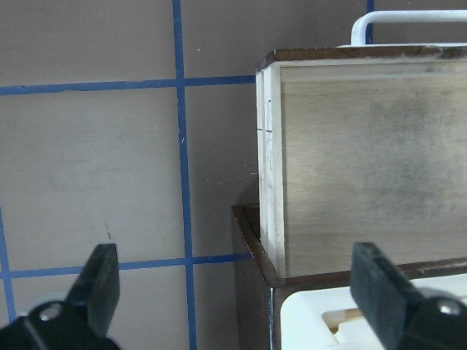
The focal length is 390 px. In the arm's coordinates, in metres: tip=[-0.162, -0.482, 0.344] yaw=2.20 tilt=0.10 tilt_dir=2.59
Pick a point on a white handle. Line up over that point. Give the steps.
White handle: at (453, 15)
Spot straight below the gripper: (195, 137)
Gap right in the picture ~ 0.228 m
Gap up in the picture ~ 0.125 m
Picture right, in the arm's axes = (cos(yaw), sin(yaw)) = (cos(2.20), sin(2.20)) = (-0.589, 0.808)
Picture up, in the arm's axes = (-sin(yaw), cos(yaw)) = (-0.808, -0.589)
Move = gap right * picture right + gap up * picture up = 0.228 * (-0.589, 0.808) + 0.125 * (-0.808, -0.589) = (-0.235, 0.111) m
New position = tip + move = (-0.162, -0.482) + (-0.235, 0.111) = (-0.397, -0.371) m
Distance to move = sqrt((-0.235)**2 + 0.111**2) = 0.260 m
Lined up already (within 0.02 m)? 0.260 >= 0.02, so no
